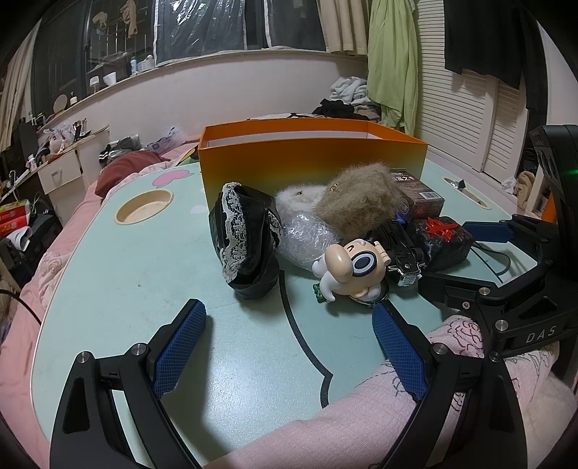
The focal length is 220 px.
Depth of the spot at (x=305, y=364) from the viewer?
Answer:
0.099 metres
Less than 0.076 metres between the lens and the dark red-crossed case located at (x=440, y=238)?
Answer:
No
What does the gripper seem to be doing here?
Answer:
It seems to be picking up small items from the table, perhaps to put them in the orange box.
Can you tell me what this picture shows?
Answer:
A black gripper with blue pads reaches over a pale green table holding a cluster of small items, including a cartoon figurine, in front of an orange box in a cluttered room.
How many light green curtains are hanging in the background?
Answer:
Just one
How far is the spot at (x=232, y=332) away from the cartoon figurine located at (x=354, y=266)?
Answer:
0.076 metres
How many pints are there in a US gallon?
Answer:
Eight pints
